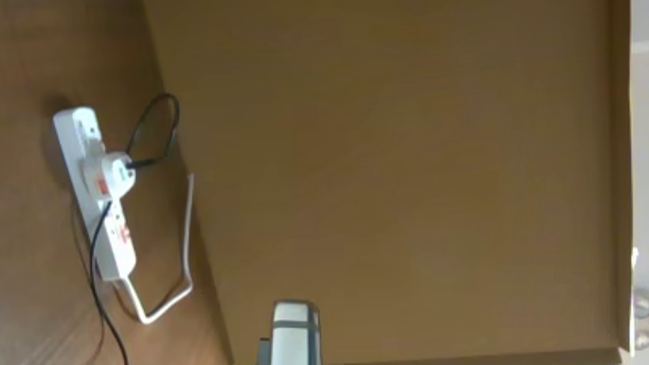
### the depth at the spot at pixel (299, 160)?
Roughly 0.99 m

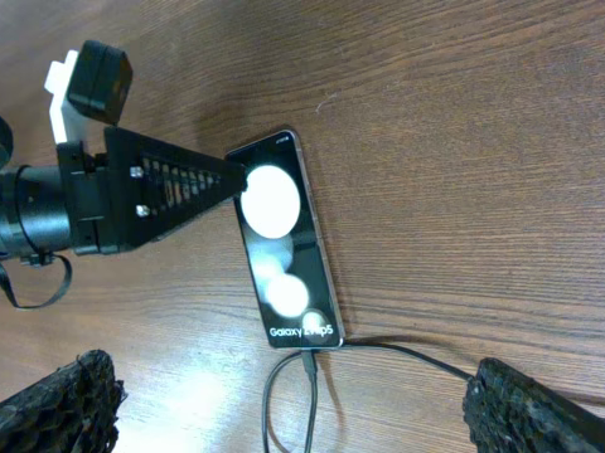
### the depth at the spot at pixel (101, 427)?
Roughly 0.09 m

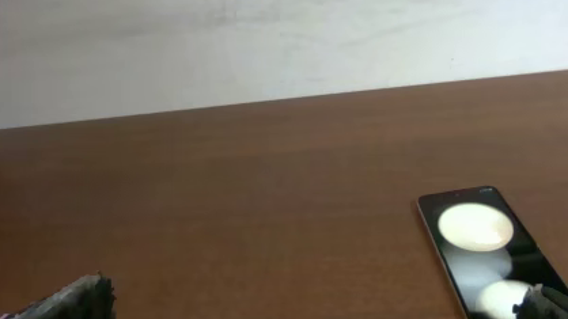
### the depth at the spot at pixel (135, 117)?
Roughly 0.67 m

